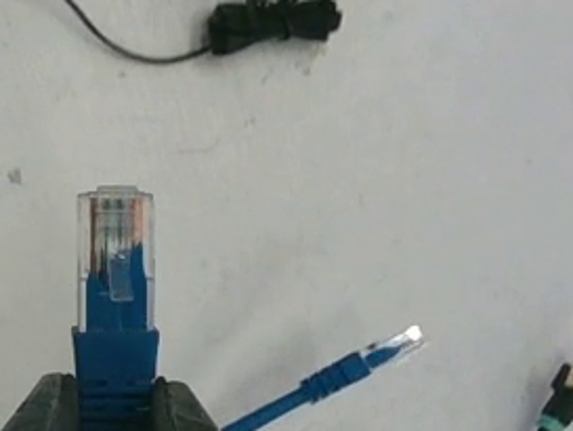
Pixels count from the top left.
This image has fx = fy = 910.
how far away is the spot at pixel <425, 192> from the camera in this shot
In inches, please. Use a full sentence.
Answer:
The estimated depth of the spot at pixel <425, 192> from the camera is 15.4 in.
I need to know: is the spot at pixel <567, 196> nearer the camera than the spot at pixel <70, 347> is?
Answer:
No
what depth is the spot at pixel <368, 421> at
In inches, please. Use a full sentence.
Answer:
Seen from the camera, the spot at pixel <368, 421> lies at a depth of 14.6 in.
